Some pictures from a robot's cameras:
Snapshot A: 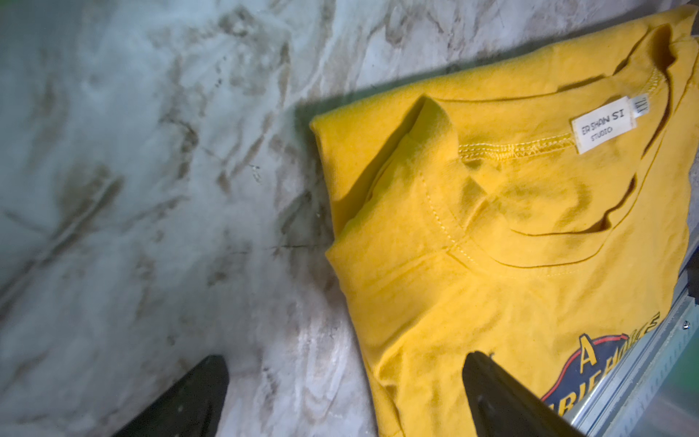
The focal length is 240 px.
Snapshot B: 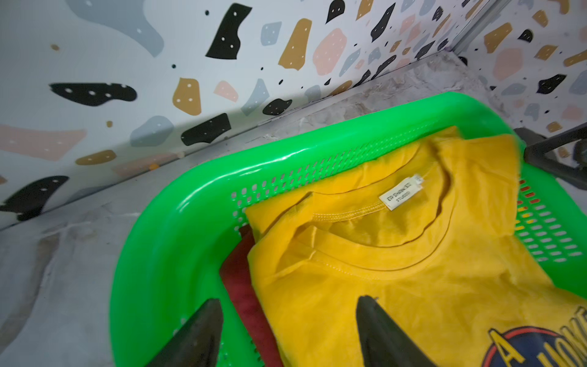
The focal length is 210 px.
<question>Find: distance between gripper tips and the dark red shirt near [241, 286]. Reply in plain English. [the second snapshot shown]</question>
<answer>Around 67 mm to the dark red shirt near [241, 286].</answer>
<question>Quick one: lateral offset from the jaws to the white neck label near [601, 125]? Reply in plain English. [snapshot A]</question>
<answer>Roughly 150 mm to the right for the white neck label near [601, 125].</answer>
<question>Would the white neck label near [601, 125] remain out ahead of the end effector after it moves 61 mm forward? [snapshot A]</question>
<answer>yep</answer>
